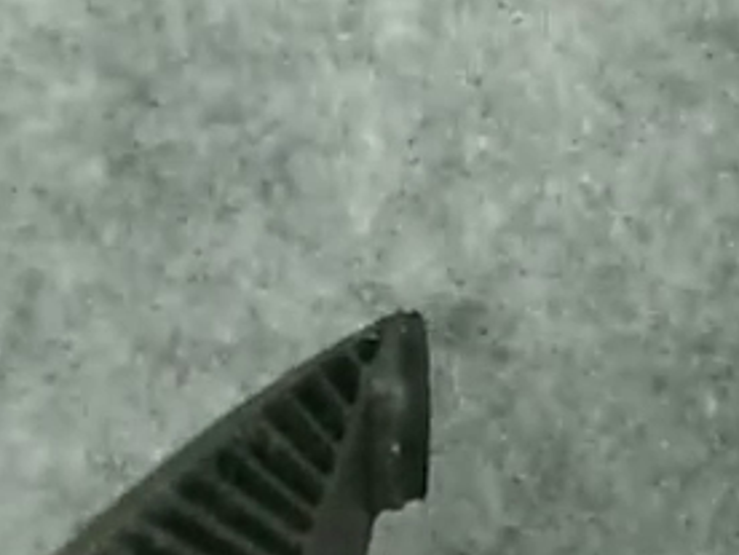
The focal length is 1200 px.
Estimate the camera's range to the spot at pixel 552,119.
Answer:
5.5 in from the camera.
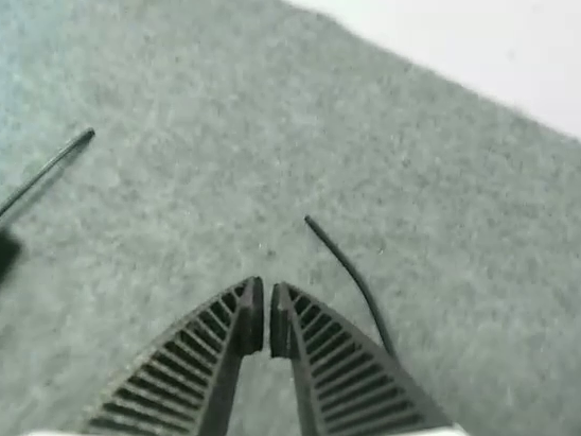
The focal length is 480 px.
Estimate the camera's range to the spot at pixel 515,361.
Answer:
10.3 in from the camera.
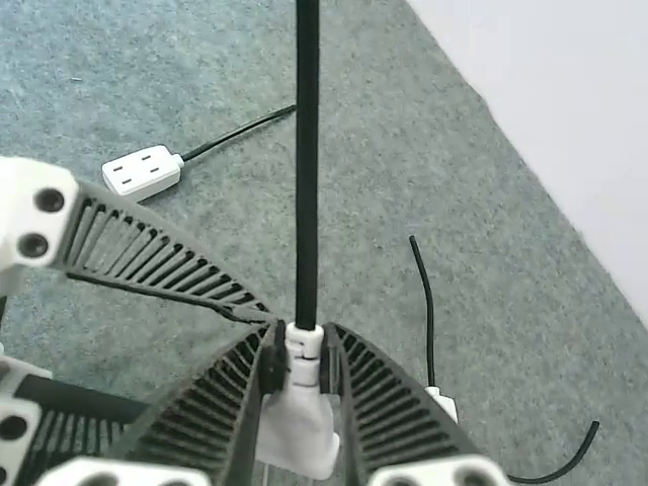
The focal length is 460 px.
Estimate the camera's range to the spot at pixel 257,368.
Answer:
4.1 in from the camera.
